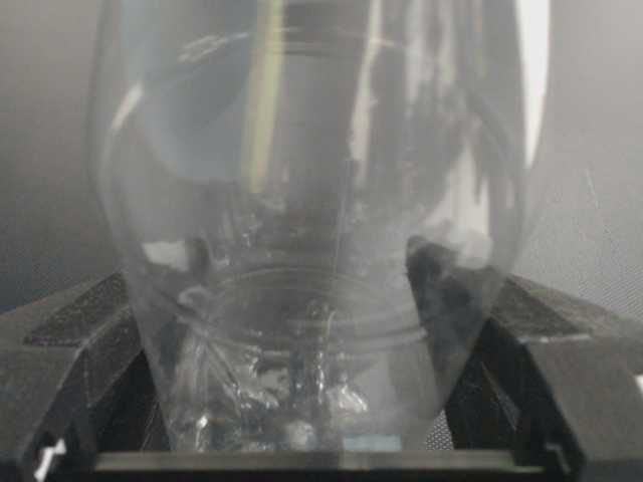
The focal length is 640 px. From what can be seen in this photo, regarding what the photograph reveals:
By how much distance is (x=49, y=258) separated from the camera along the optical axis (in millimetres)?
134

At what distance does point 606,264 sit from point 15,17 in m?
0.155

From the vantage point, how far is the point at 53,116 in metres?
0.151

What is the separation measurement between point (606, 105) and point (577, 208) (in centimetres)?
3.0

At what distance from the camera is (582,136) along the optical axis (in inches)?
6.12

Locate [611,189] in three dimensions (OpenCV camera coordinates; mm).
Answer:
(71, -11, 149)

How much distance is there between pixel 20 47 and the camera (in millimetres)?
158

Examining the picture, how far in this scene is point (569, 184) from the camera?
0.151m

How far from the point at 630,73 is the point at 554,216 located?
0.045 m

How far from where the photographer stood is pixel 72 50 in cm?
16.0

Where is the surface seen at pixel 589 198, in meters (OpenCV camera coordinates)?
(0.066, -0.009, 0.150)

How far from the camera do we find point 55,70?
157mm

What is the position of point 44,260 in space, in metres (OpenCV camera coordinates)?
(-0.055, 0.005, 0.134)

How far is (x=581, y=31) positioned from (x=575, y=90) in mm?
18

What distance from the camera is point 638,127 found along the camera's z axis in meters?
0.155

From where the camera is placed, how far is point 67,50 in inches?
6.28
